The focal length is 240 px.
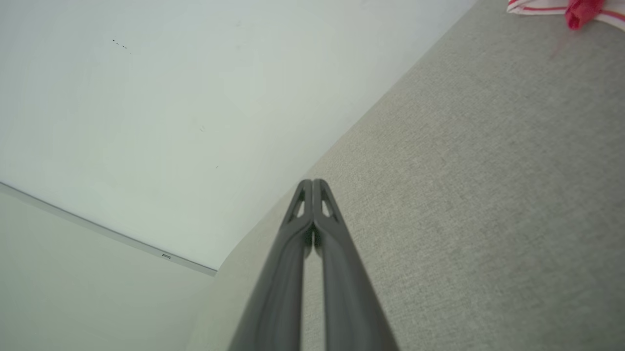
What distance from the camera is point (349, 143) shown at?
0.387m

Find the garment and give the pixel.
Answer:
(578, 9)

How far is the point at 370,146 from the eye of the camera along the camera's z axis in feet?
1.067

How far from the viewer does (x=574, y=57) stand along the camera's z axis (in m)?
0.162

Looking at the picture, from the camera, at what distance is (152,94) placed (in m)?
0.630

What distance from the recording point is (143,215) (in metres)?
0.914

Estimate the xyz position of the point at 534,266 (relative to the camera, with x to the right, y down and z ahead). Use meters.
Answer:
(0.125, 0.053, 0.128)

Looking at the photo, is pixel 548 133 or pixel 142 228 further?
pixel 142 228

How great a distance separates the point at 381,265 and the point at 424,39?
521 mm

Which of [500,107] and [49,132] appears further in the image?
[49,132]

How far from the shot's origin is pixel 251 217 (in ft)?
2.929

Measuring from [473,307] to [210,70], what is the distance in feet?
2.155

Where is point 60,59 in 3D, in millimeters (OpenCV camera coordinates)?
(-644, -290, 580)

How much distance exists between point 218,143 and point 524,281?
2.343 ft

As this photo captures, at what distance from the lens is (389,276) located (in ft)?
0.649

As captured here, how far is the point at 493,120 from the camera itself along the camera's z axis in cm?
19.1

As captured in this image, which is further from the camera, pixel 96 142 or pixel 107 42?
pixel 96 142

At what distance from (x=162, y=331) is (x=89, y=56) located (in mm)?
989
